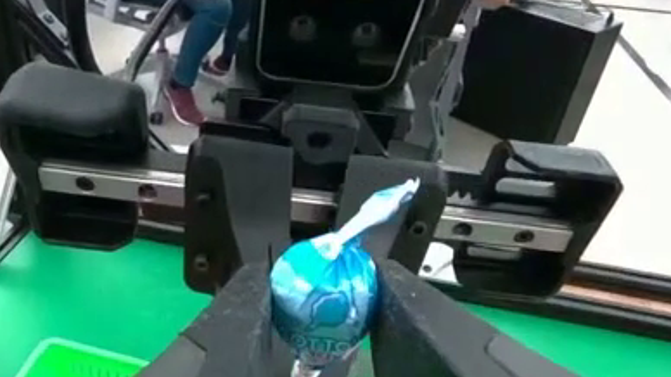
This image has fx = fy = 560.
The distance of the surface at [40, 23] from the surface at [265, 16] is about 386 mm.
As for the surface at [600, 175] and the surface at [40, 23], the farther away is the surface at [40, 23].
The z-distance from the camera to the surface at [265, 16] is 156 mm.
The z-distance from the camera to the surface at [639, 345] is 525 mm.
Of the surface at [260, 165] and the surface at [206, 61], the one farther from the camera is the surface at [206, 61].
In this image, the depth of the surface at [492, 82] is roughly 2503 mm.
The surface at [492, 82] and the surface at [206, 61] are 1207 mm apart.
